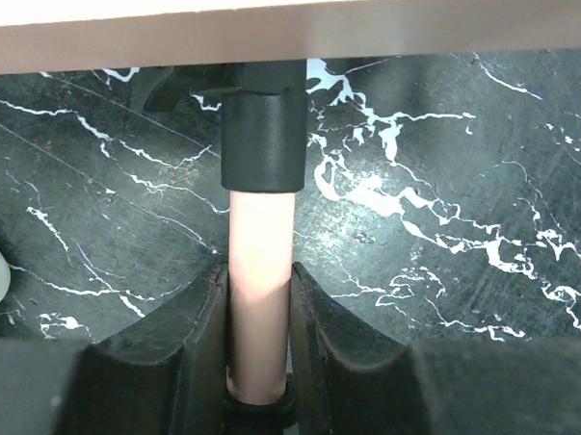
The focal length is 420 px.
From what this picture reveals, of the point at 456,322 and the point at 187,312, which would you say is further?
the point at 456,322

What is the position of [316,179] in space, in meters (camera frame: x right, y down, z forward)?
(0.013, -0.019, 0.214)

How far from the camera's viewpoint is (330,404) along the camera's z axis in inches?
2.39

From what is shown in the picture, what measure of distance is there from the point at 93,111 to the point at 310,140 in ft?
0.35

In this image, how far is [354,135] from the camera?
0.21 m

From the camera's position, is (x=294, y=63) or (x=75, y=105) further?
(x=75, y=105)

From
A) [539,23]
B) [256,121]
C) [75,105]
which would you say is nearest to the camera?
[539,23]

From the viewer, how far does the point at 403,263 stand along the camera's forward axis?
0.740 feet

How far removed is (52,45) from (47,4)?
12 millimetres

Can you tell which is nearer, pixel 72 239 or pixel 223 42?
pixel 223 42

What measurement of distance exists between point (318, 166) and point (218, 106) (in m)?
0.06

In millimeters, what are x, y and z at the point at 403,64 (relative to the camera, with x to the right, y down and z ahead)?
(57, -78, 216)

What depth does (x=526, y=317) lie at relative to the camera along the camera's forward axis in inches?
9.44

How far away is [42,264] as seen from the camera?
19.7 cm

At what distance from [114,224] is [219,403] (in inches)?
4.69

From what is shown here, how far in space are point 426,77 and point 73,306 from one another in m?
0.21

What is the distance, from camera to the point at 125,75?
19.5 centimetres

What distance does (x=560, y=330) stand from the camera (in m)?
0.24

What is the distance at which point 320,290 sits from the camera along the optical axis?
0.363 ft

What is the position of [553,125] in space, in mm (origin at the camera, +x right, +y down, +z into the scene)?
(142, -50, 232)

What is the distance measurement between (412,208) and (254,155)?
0.13 metres

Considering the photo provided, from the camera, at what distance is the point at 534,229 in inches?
9.28

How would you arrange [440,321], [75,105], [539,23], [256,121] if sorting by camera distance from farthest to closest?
[440,321]
[75,105]
[256,121]
[539,23]
